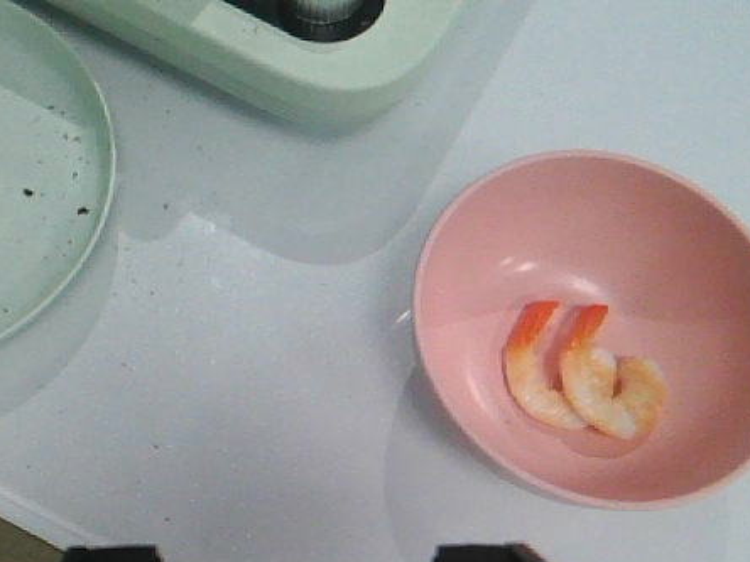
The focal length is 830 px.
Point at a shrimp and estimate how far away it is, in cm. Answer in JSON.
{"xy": [541, 400], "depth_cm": 33.0}
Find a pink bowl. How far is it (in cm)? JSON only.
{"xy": [578, 228], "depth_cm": 33.8}
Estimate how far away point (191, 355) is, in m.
0.343
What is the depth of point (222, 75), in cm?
33.8
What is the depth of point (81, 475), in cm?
32.5
